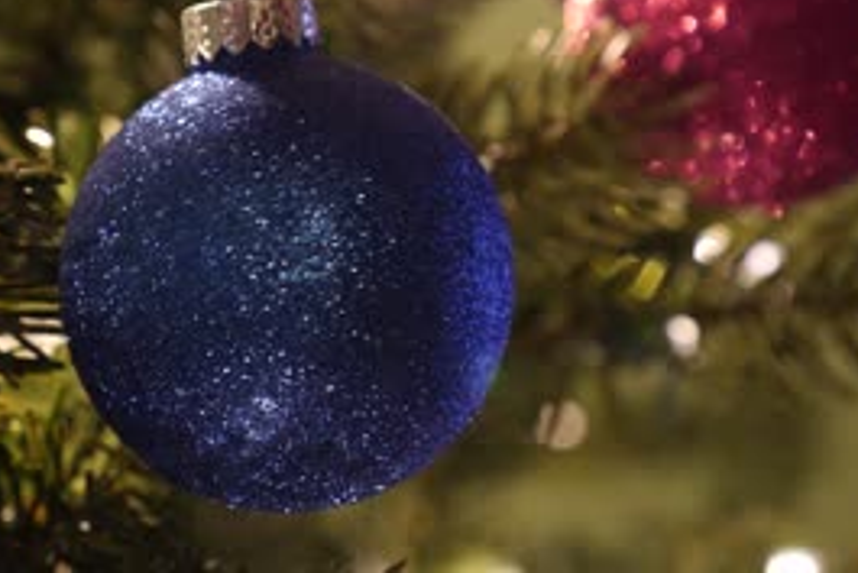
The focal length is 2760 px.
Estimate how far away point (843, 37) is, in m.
0.465
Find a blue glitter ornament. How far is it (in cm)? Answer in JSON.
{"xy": [283, 270], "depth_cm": 39.1}
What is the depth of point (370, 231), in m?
0.394
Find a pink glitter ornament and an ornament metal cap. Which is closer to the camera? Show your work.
Pink glitter ornament: pixel (765, 21), depth ~ 46.1 cm
Ornament metal cap: pixel (247, 27), depth ~ 41.4 cm
Compare the depths: 41.4 < 46.1
Answer: ornament metal cap
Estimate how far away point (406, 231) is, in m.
0.396
